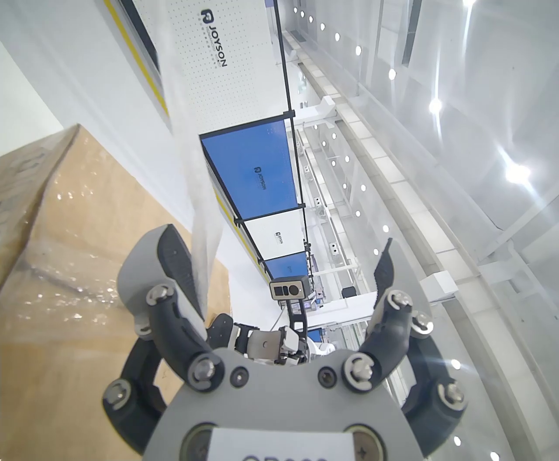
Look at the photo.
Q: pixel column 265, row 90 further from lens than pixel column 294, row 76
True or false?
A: false
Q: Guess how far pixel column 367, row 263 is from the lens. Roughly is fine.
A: 7.7 metres
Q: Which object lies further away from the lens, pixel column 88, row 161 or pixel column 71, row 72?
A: pixel column 71, row 72
